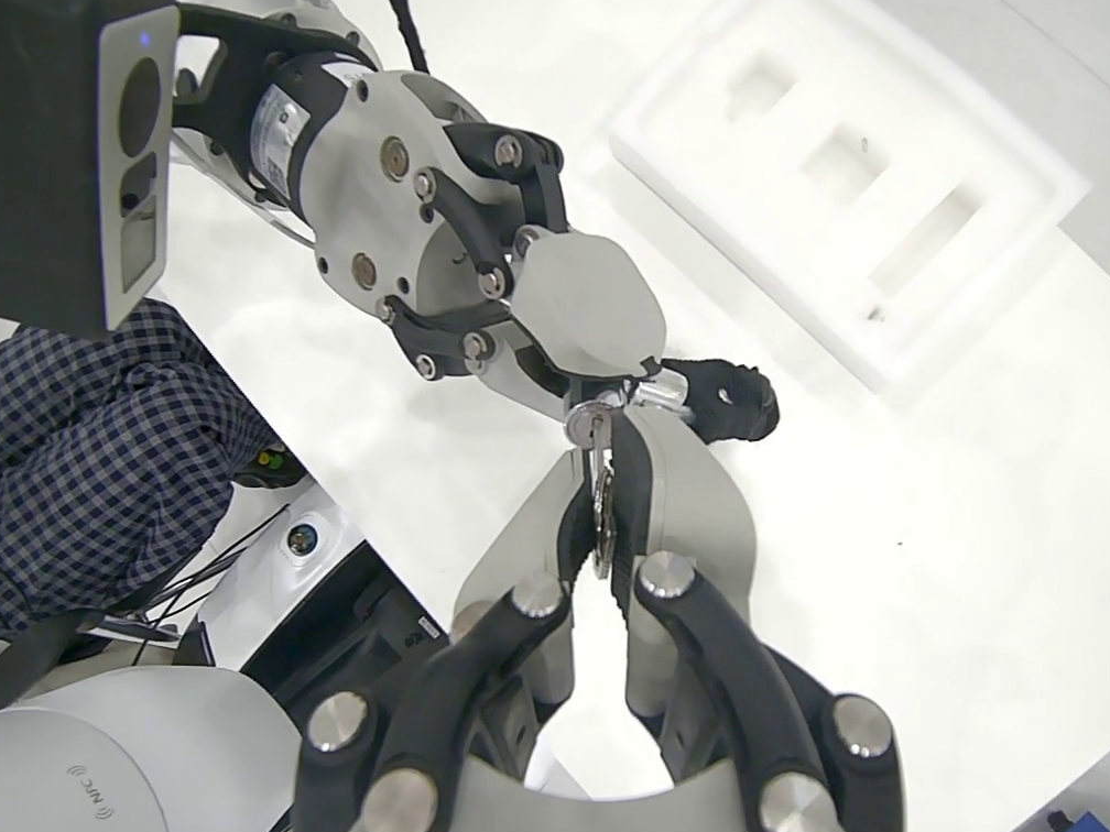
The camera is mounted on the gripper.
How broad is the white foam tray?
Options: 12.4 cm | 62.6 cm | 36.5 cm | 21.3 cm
21.3 cm
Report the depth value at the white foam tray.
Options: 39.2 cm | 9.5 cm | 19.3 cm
39.2 cm
